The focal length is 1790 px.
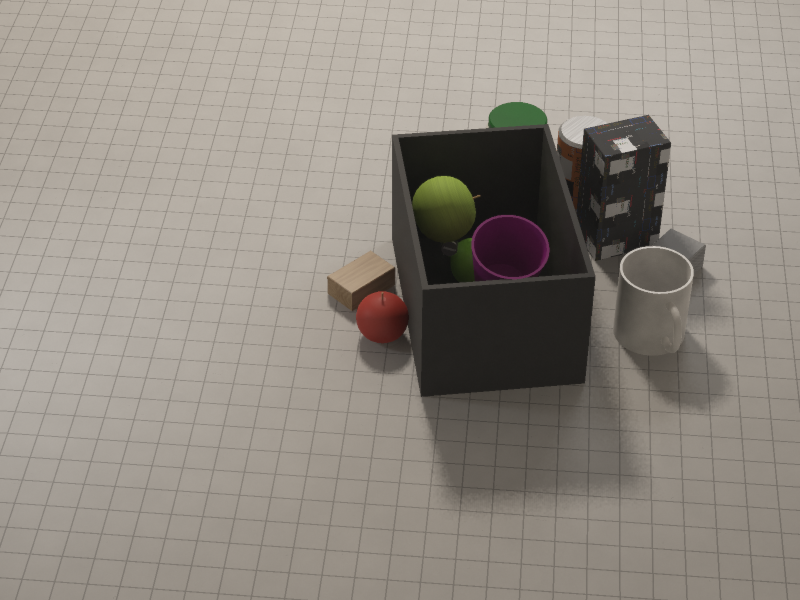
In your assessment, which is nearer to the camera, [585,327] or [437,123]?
[585,327]

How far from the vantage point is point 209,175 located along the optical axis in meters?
2.47

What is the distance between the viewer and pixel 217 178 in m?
2.46

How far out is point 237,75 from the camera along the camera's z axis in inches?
104.29

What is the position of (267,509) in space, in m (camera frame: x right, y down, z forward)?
(-0.149, 0.235, 2.004)

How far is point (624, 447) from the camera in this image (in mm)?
2078

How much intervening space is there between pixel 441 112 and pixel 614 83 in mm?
267

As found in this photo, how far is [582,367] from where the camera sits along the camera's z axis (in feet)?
7.02

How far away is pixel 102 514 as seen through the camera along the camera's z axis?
1997 millimetres

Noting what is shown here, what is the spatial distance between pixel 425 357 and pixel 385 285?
205 millimetres

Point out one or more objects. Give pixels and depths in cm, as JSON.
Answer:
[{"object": "box", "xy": [622, 186], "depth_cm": 226.1}, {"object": "cup", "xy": [508, 249], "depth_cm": 212.8}]

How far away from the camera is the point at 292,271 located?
7.589 feet

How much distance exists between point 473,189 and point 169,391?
48.1 cm

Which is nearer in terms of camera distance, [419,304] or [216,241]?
[419,304]

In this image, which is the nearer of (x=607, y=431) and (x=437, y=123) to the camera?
(x=607, y=431)

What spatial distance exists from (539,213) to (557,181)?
0.15m

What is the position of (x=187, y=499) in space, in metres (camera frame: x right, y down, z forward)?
(-0.240, 0.225, 2.015)

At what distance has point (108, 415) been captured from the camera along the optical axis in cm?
211.5
